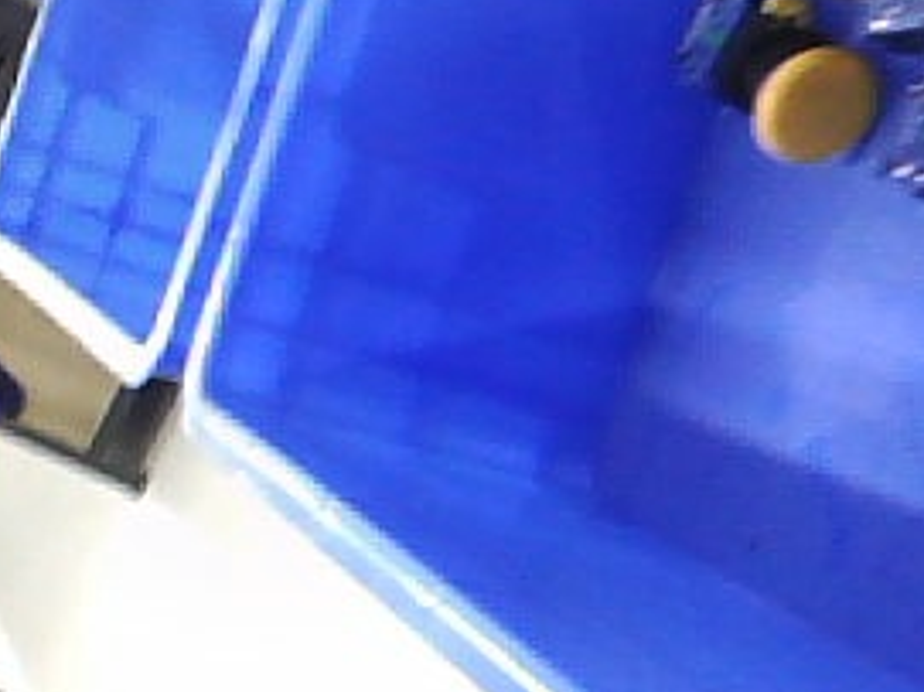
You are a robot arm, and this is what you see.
(1) Could the gripper sweep through the whole right half of the photo and hit the part of the blue crate at (721,441)?
Solution: Yes
(2) Would a gripper nudging the blue crate at (721,441) straight to the image's vertical midline push it left or right?
Solution: Left
